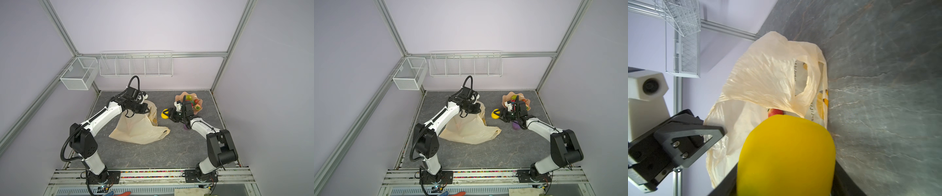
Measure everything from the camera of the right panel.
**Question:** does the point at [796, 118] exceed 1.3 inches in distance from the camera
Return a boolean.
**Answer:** True

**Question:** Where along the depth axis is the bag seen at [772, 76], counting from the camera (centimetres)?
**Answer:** 16.3 centimetres

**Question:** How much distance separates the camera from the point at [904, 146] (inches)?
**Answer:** 5.2 inches

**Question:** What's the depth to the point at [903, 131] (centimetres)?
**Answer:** 13.4 centimetres

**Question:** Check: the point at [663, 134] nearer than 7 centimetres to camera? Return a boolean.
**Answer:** False

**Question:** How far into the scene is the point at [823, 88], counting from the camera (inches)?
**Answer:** 9.2 inches

